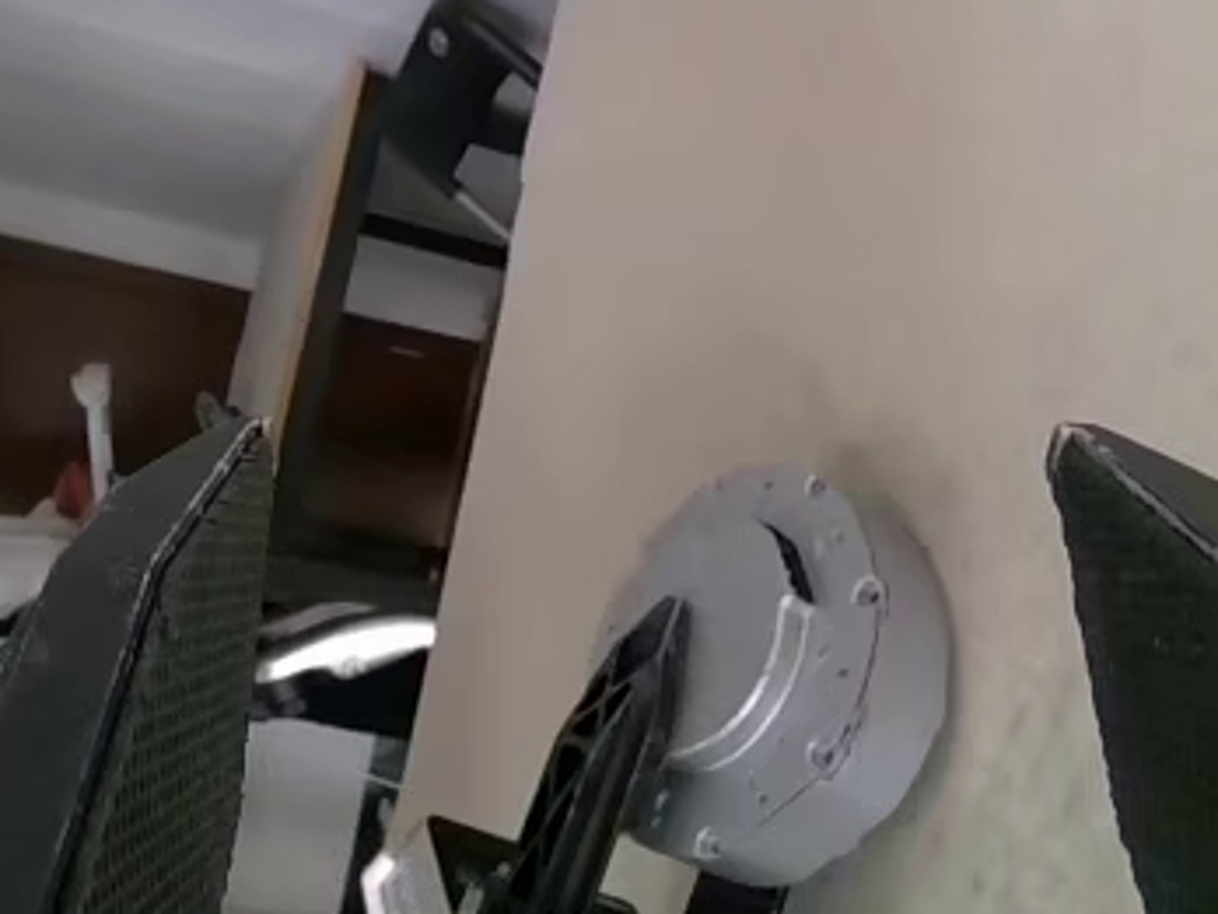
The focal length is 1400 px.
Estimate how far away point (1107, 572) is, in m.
0.10
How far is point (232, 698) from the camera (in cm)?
9.1
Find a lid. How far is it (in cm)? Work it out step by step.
Position in the image: (806, 635)
Endpoints: (685, 864), (850, 505)
Apparent size = sqrt((850 - 685)^2 + (864 - 505)^2) = 395 px
Actual size: about 8.7 cm
Distance from the camera = focal length * actual size / apparent size = 1400 * 8.7 / 395 = 30.8 cm
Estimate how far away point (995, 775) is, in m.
0.28
